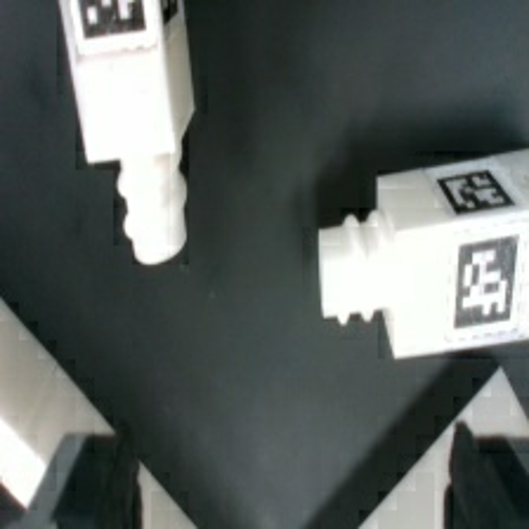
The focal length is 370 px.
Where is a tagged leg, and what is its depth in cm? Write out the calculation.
Pixel: (131, 107)
Opposite edges: (81, 135), (186, 123)
Span in the image = sqrt((186 - 81)^2 + (135 - 123)^2) = 106 px
Physical span: about 3.3 cm
Distance from the camera = focal length * physical span / span in the image = 370 * 3.3 / 106 = 11.5 cm
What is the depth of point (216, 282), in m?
0.170
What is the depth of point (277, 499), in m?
0.203
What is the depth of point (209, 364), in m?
0.181
